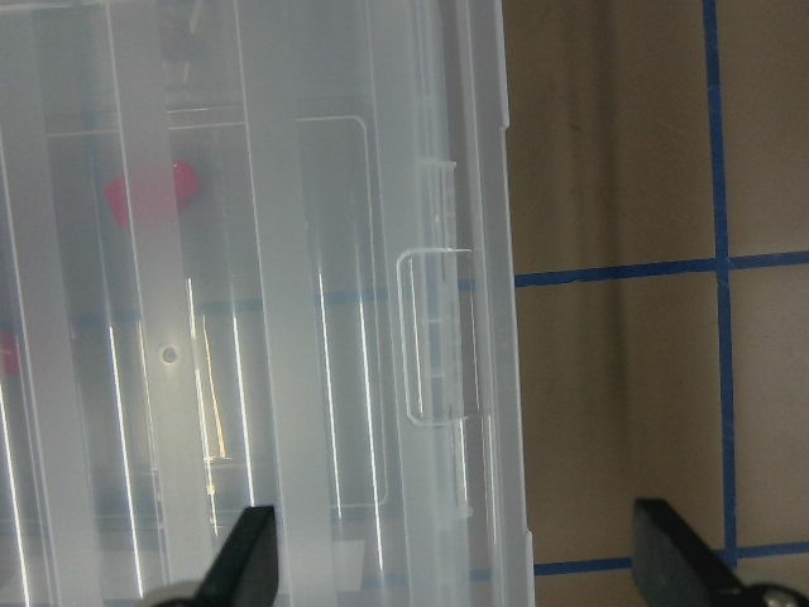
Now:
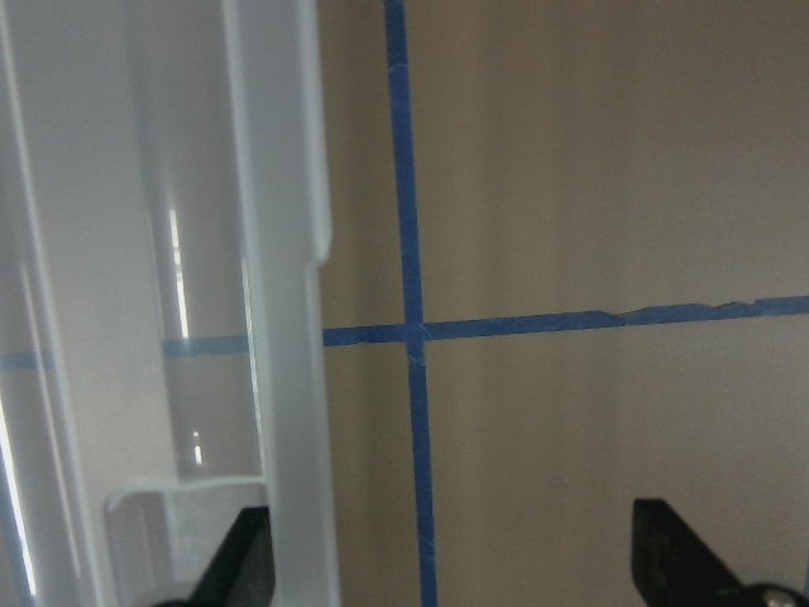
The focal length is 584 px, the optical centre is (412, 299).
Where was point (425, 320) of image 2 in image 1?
[730, 255]
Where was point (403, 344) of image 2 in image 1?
[714, 273]
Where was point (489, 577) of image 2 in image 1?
[773, 453]
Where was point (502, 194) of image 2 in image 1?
[781, 167]
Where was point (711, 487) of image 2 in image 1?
out of view
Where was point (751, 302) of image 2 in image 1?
out of view
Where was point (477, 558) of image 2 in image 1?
[764, 438]
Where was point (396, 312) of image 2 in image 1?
[709, 250]
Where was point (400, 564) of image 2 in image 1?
[707, 443]
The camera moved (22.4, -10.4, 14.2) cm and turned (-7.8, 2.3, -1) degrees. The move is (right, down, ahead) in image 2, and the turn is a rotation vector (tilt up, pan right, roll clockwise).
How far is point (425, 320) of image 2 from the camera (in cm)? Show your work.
Same point in image 1: (730, 255)
Lens distortion: small
Without the rotation = (730, 255) rotated by (7.8, -2.3, 1) degrees = (707, 181)
Parallax in x = 707 - 425 = 282 px
Pixels from centre = 707 - 412 = 295 px
Depth = (focal length * move right - pixels from centre * move ahead) / parallax = (584 * 22.4 - 295 * 14.2) / 282 = (13081.6 - 4189) / 282 = 8892.6 / 282 = 31.5 cm
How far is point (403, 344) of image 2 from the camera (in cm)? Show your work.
Same point in image 1: (714, 273)
Lens distortion: small
Without the rotation = (714, 273) rotated by (7.8, -2.3, 1) degrees = (690, 199)
Parallax in x = 690 - 403 = 287 px
Pixels from centre = 690 - 412 = 278 px
Depth = (focal length * move right - pixels from centre * move ahead) / parallax = (584 * 22.4 - 278 * 14.2) / 287 = (13081.6 - 3947.6) / 287 = 9134 / 287 = 31.8 cm
